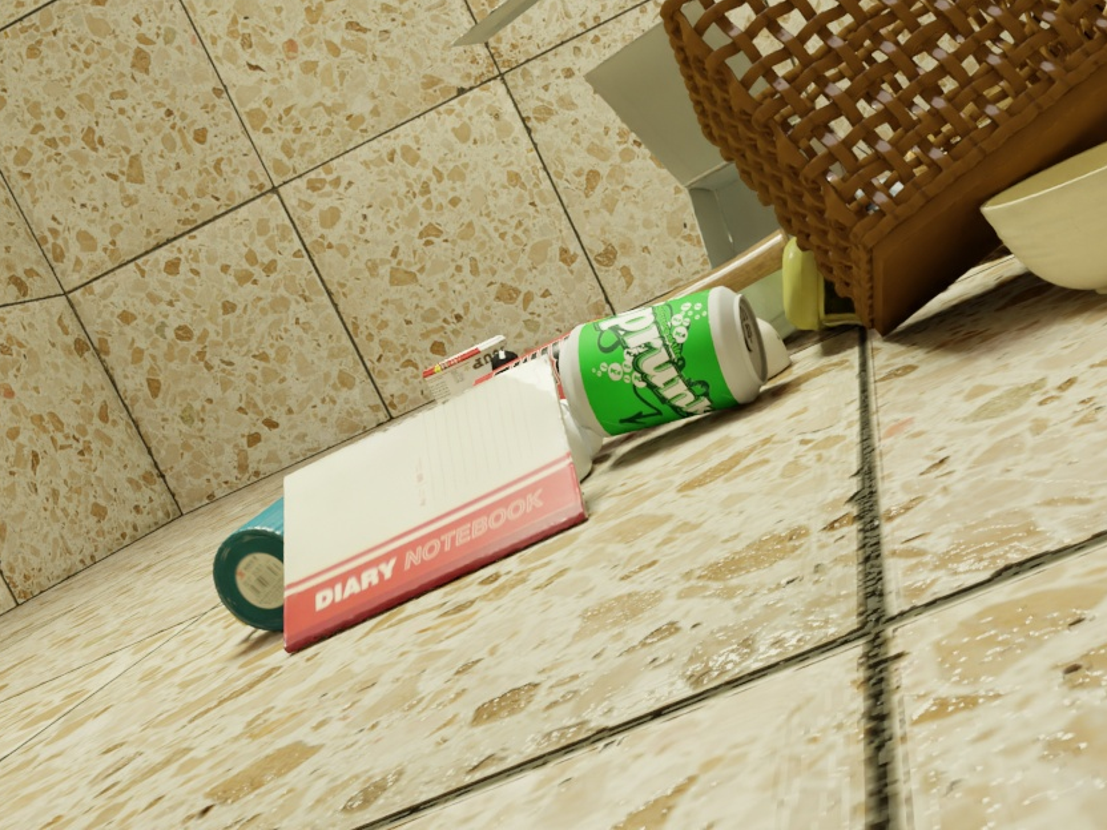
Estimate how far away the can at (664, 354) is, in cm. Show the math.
Edge pixels: (563, 390), (763, 335)
True size ~ 15.3 cm
Size in the image = sqrt((763 - 563)**2 + (390 - 335)**2) = 207 px
Focal length ~ 1220 px
Distance from the camera = focal length * true size / size in the image = 1220 * 15.3 / 207 = 90.2 cm
